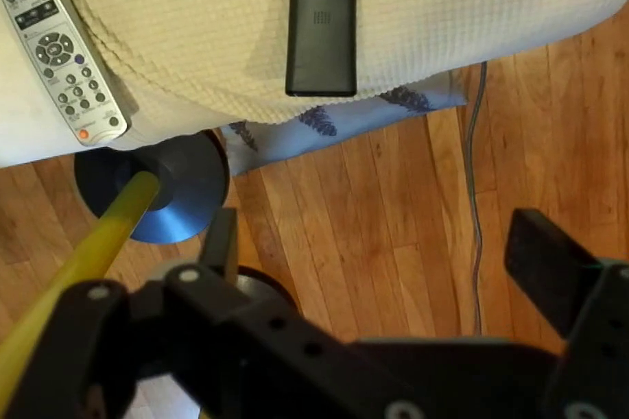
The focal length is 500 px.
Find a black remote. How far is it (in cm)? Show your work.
Location: (322, 40)
Edge pixels: (290, 10), (355, 11)
Size in the image = √((355 − 290)² + (11 − 10)²) = 65 px
True size ≈ 4.7 cm
Depth = focal length × true size ÷ size in the image = 500 × 4.7 ÷ 65 = 36.2 cm
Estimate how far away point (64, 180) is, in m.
1.187
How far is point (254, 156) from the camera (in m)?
1.085
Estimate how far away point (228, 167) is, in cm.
111.1
